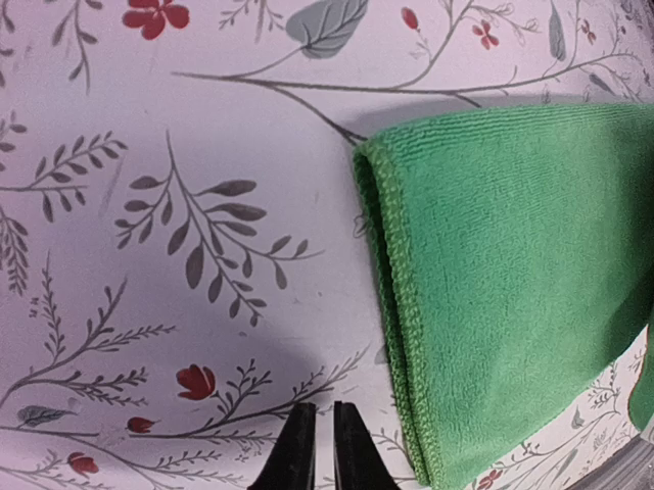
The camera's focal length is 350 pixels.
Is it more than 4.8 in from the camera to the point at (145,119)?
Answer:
No
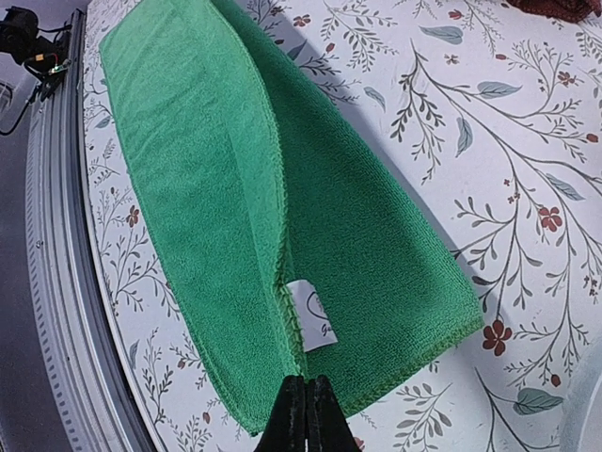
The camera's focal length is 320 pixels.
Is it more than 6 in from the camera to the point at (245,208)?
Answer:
Yes
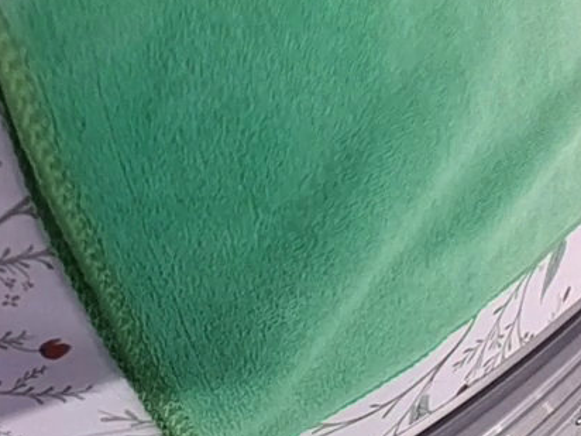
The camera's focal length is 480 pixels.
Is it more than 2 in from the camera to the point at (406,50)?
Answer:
Yes
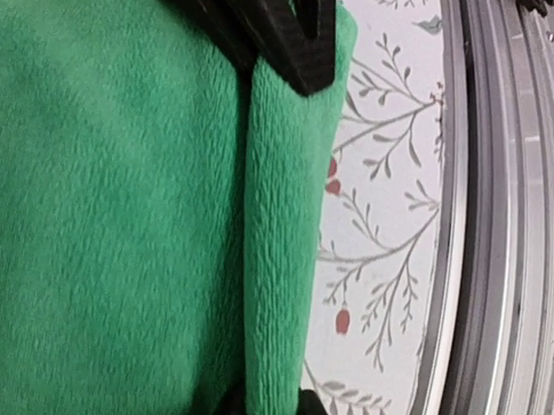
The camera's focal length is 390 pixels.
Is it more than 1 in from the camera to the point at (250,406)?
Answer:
Yes
